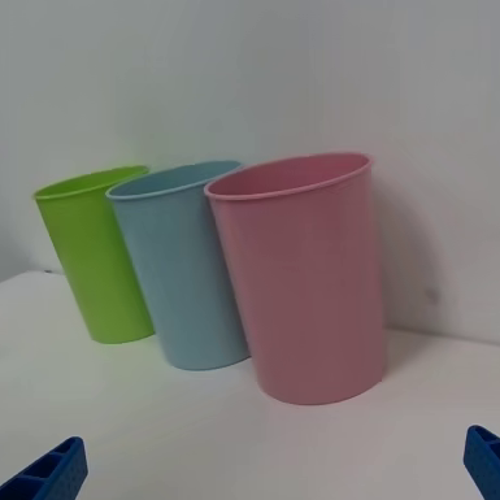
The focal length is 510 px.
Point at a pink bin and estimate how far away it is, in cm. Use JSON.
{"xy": [303, 262], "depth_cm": 45.3}
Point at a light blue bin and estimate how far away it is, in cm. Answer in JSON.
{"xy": [173, 242], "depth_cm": 55.3}
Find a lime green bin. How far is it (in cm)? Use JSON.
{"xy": [79, 222], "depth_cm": 65.7}
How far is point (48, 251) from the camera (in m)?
1.093
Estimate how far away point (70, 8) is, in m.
0.720
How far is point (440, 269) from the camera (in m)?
0.562
